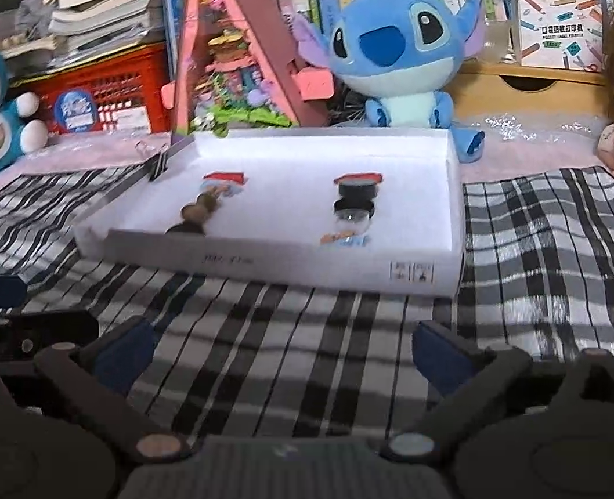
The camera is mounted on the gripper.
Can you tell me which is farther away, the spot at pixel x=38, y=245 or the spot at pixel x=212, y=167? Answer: The spot at pixel x=212, y=167.
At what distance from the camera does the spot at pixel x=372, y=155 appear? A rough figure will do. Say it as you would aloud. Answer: Forty-four centimetres.
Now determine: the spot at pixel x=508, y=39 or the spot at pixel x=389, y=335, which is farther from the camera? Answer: The spot at pixel x=508, y=39.
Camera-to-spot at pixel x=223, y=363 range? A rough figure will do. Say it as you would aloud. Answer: Twenty-three centimetres.
